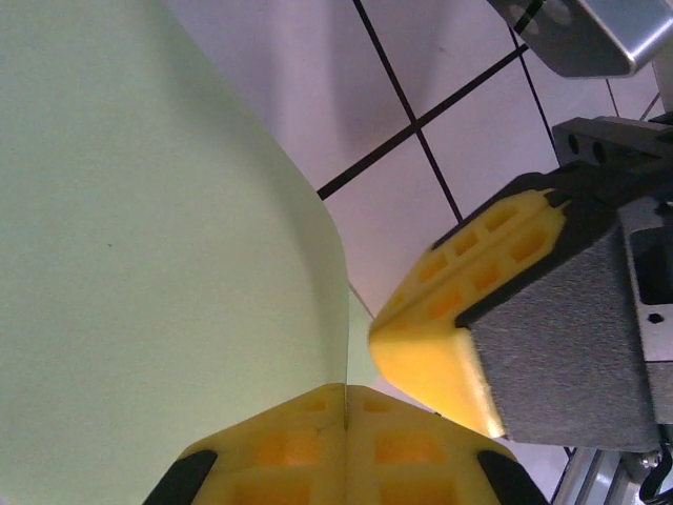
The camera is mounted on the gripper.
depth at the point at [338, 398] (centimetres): 8
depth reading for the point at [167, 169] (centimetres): 11
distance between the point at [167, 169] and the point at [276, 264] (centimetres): 4
